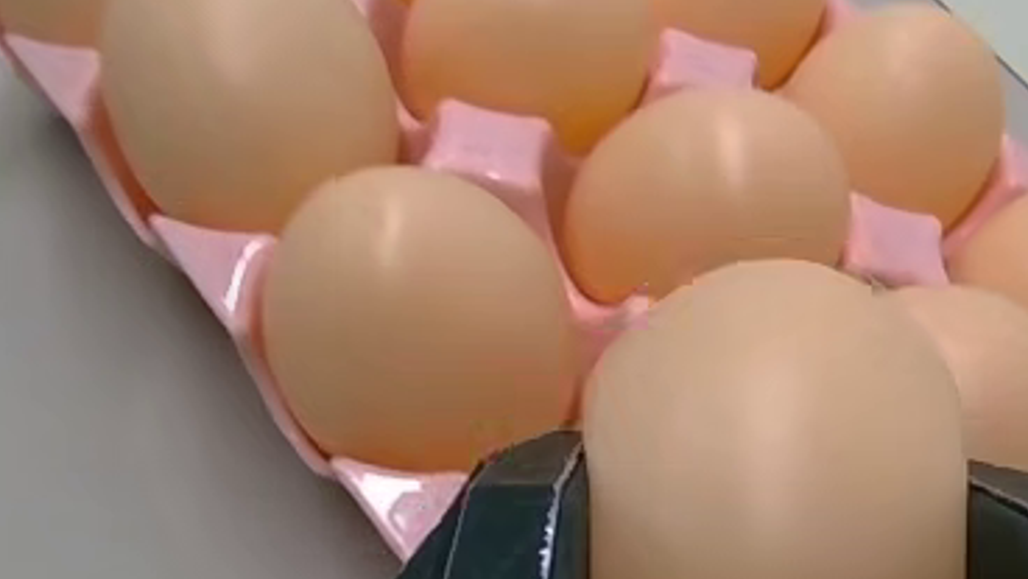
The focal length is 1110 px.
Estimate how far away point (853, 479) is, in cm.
8.2
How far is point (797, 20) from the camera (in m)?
0.213
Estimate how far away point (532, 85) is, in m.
0.179
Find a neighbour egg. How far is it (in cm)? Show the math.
Pixel: (423, 314)
Edges: (268, 369), (559, 272)
Apparent size = sqrt((559 - 268)**2 + (369 - 272)**2) = 307 px
Actual size ~ 4.1 cm
Distance from the camera = focal length * actual size / apparent size = 1110 * 4.1 / 307 = 14.8 cm
